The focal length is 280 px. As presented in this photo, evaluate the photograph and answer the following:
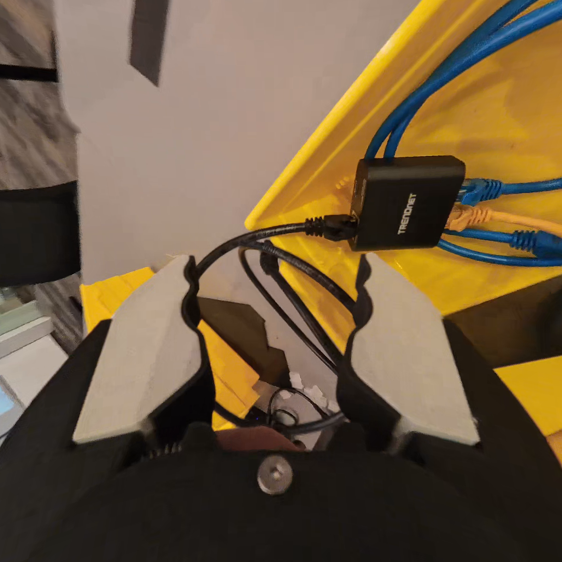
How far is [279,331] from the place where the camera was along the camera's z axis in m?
0.37

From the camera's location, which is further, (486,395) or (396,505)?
(486,395)

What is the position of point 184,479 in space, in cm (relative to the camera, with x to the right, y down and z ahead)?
(-1.6, 3.4, 4.9)

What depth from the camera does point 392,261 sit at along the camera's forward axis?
0.762ft

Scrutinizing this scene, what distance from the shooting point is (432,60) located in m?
0.12

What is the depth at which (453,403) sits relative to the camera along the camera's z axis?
6.5 cm

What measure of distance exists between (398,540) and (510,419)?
1.51 inches

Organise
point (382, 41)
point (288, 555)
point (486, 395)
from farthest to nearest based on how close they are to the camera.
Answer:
point (382, 41), point (486, 395), point (288, 555)

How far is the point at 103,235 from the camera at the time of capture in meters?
0.52

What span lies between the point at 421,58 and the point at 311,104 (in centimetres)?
12.3

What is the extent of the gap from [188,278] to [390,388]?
7.8cm

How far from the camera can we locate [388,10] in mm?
169

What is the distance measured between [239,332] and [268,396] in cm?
12.2

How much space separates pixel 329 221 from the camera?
6.42 inches

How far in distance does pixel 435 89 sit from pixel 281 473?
149 millimetres

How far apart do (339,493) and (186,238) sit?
373mm

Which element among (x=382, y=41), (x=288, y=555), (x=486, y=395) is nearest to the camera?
(x=288, y=555)

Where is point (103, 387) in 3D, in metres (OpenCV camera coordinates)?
(-0.042, 0.025, 0.068)

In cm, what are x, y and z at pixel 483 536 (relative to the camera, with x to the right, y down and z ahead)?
(3.0, 3.8, 4.3)

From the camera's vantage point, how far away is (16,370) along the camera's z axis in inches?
152.65

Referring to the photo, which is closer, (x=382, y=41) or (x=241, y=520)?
(x=241, y=520)

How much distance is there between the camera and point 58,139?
179.6 centimetres
